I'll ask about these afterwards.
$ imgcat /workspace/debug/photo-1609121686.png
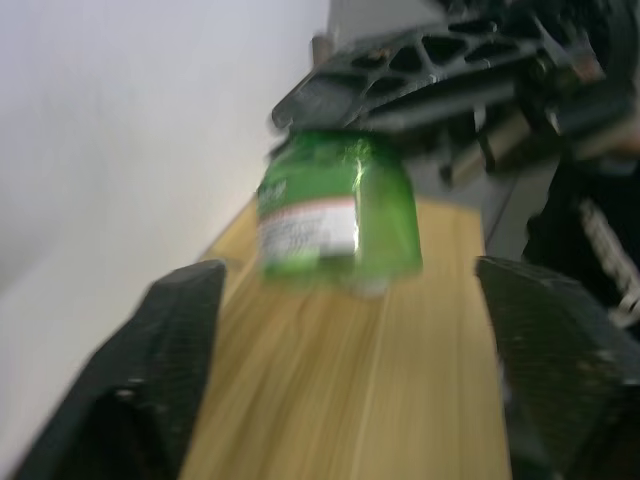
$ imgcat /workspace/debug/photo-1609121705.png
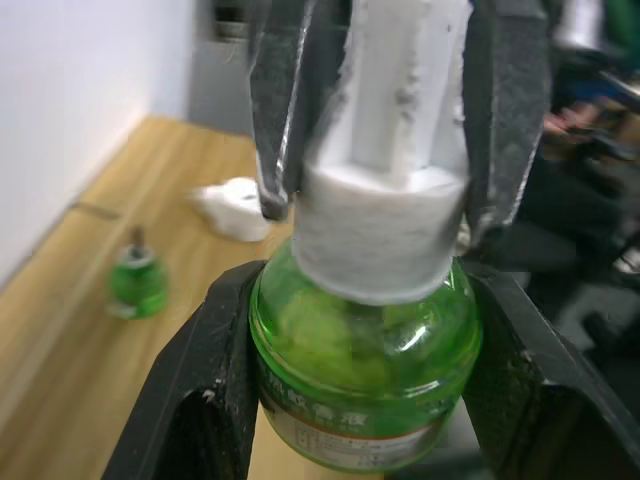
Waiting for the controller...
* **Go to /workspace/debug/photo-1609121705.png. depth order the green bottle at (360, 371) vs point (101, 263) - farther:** Point (101, 263)
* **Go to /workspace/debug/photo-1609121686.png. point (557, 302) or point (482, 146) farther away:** Point (482, 146)
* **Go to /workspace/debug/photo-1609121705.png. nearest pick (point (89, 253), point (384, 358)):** Point (384, 358)
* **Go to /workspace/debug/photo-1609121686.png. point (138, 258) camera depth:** 31 cm
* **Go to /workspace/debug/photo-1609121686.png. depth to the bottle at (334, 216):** 9 cm
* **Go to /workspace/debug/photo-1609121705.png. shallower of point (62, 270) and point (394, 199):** Point (394, 199)
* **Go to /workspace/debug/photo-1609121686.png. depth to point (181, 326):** 7 cm
